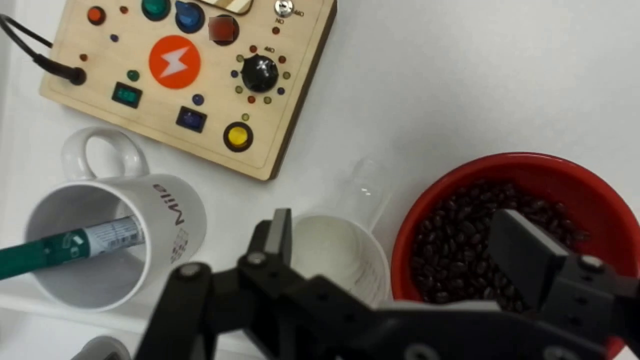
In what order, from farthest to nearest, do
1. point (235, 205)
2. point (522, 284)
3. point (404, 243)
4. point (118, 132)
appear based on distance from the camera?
point (235, 205) > point (118, 132) > point (404, 243) > point (522, 284)

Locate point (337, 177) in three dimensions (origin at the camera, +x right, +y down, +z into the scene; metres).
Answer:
(0.015, -0.002, 0.306)

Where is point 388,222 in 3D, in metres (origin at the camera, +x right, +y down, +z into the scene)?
(0.057, 0.036, 0.305)

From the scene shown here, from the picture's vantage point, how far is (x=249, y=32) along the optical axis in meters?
0.271

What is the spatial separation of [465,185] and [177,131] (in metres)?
0.223

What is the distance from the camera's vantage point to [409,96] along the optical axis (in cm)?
29.6

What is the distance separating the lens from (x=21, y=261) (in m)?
0.205

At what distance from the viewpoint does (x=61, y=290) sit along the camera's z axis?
0.749 ft

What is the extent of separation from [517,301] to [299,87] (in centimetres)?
23.5

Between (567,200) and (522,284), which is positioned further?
(567,200)

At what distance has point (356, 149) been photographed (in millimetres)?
303

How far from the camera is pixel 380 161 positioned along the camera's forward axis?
30.2 cm

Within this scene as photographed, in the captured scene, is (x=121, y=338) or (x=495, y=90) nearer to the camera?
(x=495, y=90)

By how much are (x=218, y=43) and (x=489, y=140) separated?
0.223 m

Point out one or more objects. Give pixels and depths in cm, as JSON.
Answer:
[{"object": "red button", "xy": [96, 16], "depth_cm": 27.7}, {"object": "translucent measuring cup", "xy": [330, 245], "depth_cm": 31.3}]

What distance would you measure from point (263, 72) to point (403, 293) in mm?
189

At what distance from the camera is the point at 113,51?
0.280 meters

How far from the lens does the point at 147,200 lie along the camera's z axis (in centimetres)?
23.5
